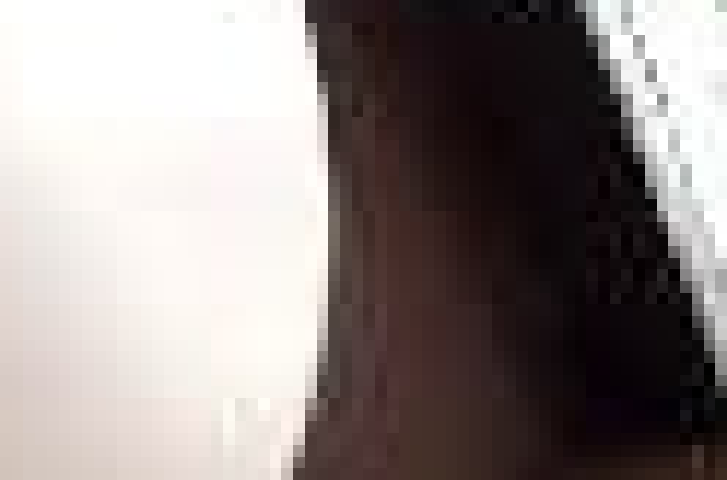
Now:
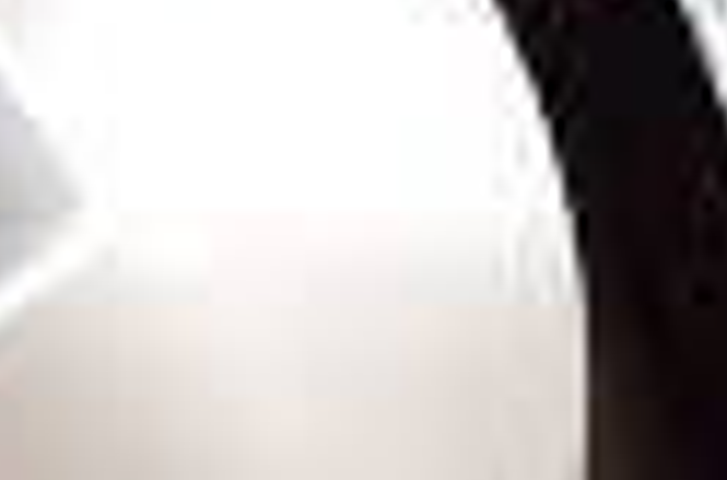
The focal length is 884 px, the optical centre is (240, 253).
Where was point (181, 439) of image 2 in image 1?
out of view
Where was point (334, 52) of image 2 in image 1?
out of view
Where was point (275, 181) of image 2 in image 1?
out of view
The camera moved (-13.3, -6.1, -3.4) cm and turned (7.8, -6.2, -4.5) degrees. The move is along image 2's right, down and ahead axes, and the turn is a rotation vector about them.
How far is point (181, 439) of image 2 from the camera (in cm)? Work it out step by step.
Same point in image 1: out of view, so can't triangulate
Estimated depth ≈ 47.0 cm
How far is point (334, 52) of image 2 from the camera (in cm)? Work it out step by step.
Same point in image 1: out of view, so can't triangulate
Estimated depth ≈ 57.3 cm
